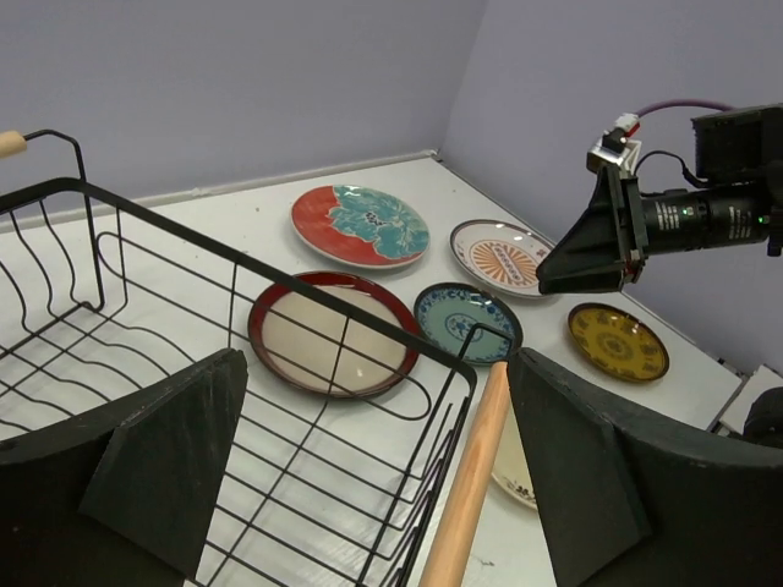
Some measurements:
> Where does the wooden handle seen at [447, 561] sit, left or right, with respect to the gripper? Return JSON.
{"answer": "right"}
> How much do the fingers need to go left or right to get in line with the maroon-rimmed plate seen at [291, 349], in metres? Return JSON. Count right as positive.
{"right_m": -0.111}
